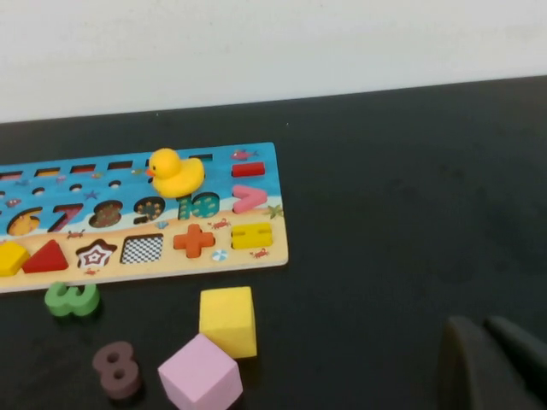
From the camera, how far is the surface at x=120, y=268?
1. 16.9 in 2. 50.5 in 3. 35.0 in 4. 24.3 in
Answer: 1
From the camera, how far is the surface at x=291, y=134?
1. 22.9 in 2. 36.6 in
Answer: 1
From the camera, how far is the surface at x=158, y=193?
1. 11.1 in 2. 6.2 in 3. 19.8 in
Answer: 3
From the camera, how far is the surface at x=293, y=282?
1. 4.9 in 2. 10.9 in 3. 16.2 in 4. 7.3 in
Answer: 3
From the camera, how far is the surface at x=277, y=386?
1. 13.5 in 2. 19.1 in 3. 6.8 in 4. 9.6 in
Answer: 1
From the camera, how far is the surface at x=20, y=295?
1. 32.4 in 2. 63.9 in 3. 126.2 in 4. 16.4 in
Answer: 4
